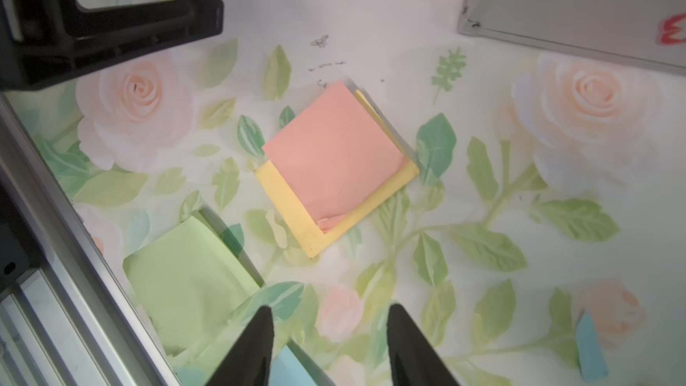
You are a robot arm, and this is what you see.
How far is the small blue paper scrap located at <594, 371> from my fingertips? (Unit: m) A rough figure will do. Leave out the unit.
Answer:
0.22
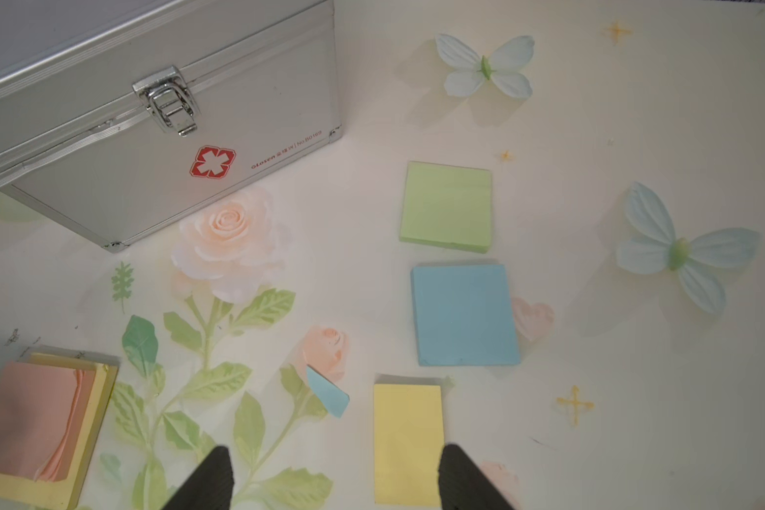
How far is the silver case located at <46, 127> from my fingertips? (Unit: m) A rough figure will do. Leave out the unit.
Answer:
0.25
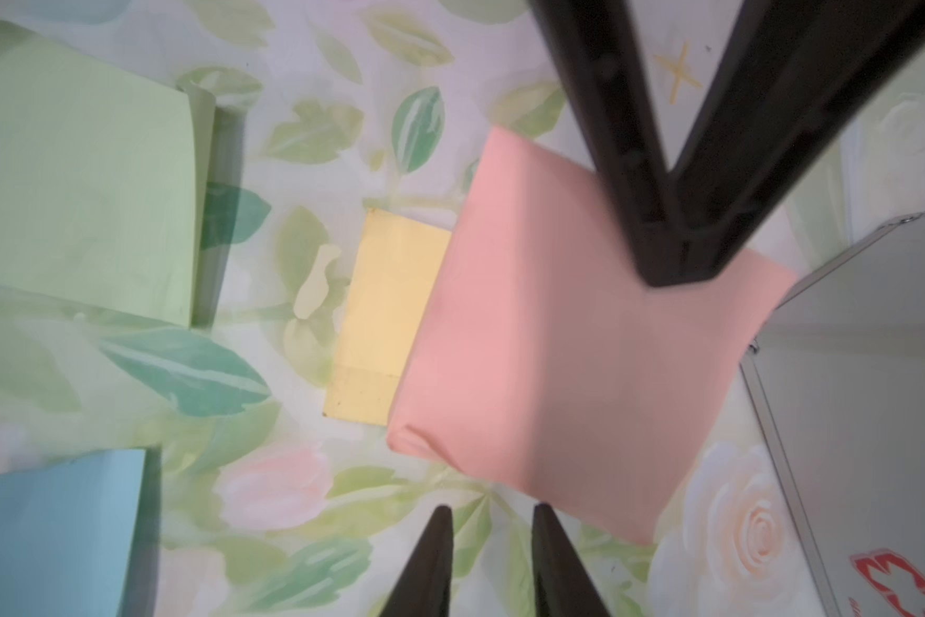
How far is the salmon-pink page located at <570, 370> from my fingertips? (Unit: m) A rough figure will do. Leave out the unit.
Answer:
0.04
